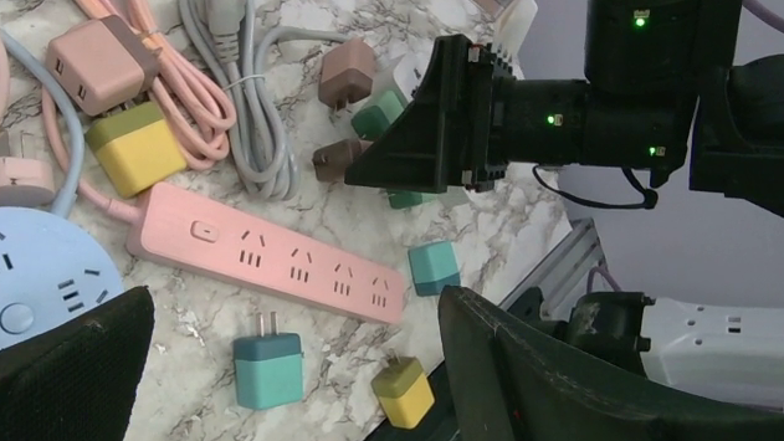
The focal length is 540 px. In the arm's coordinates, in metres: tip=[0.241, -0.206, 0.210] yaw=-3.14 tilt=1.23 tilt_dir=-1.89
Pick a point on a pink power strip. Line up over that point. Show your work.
Pink power strip: at (194, 235)
Going straight down, the gripper lands at: (62, 327)
Offset right in the picture ≈ 0.061 m
Offset up in the picture ≈ 0.056 m
Picture right, in the arm's axes = (cos(yaw), sin(yaw)) = (cos(-3.14), sin(-3.14)) = (-1.000, -0.002)
Picture up, in the arm's axes = (-sin(yaw), cos(yaw)) = (0.002, -1.000)
Move = offset right × picture right + offset up × picture up = 0.061 × (-1.000, -0.002) + 0.056 × (0.002, -1.000) = (-0.061, -0.056) m
Target = tip + move = (0.241, -0.206) + (-0.061, -0.056) = (0.180, -0.262) m
Length of the move = √((-0.061)² + (-0.056)²) = 0.083 m
Already lined up (within 0.02 m)? 0.083 ≥ 0.02, so no
